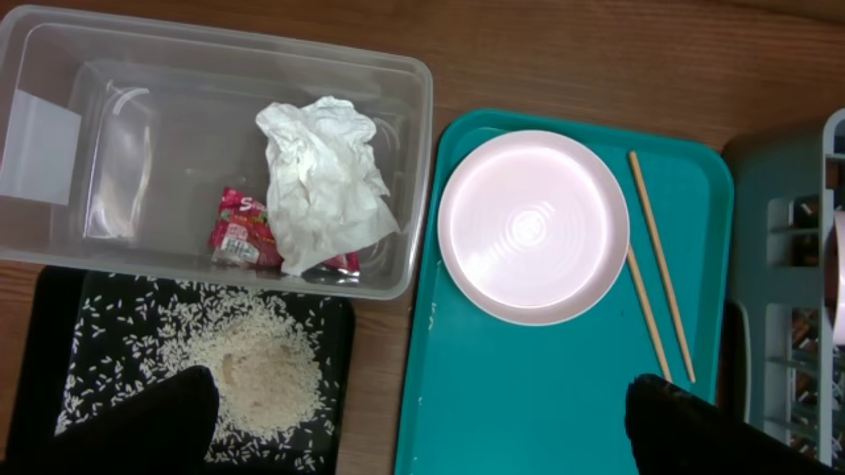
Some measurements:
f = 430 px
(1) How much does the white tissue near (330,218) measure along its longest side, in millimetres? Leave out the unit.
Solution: 137
